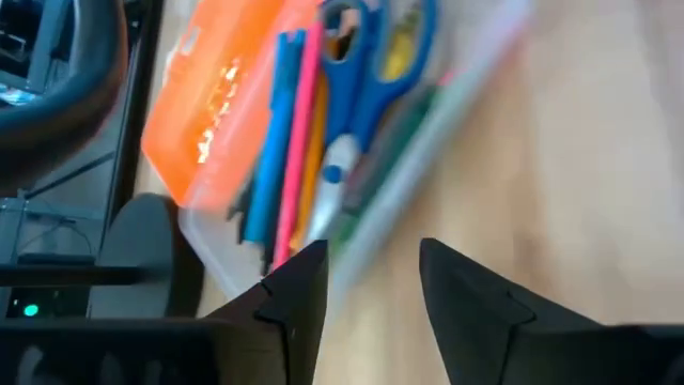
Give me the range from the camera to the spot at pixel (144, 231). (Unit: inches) approx. 11.7 in
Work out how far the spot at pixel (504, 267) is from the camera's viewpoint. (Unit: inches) approx. 5.9 in
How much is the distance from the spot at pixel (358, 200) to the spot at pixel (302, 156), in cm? approx. 4.8 cm
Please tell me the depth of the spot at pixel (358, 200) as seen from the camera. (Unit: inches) approx. 6.8 in
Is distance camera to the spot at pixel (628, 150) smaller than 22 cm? yep
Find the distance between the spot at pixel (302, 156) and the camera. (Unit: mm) approx. 200 mm
